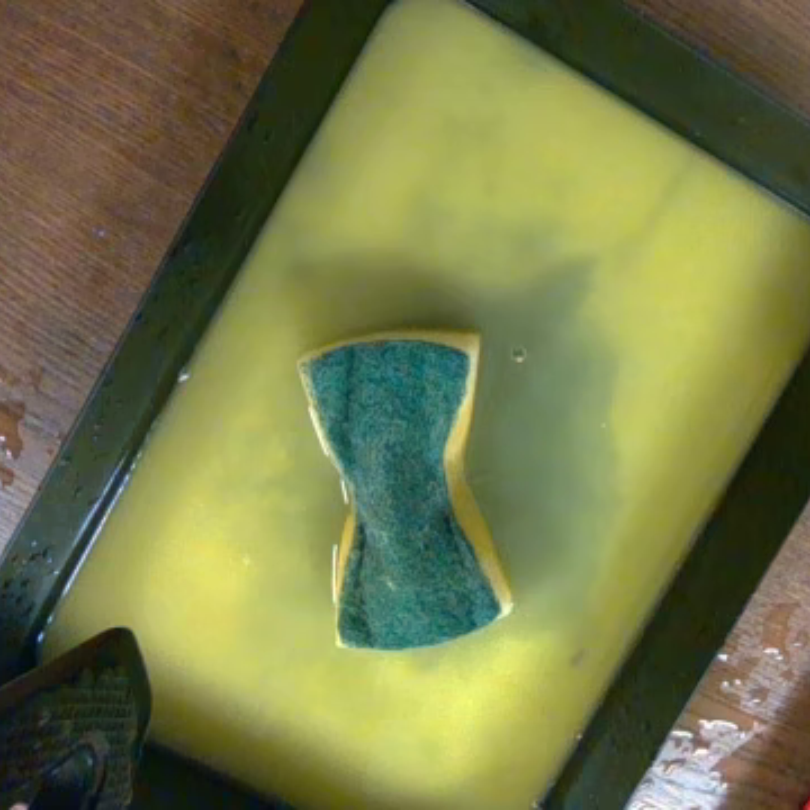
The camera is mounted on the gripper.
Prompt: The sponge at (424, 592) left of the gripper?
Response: yes

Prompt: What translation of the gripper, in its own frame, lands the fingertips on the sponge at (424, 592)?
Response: left: 2.6 cm; down: 7.1 cm; forward: 9.8 cm

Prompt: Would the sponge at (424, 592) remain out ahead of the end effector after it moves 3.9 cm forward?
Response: yes

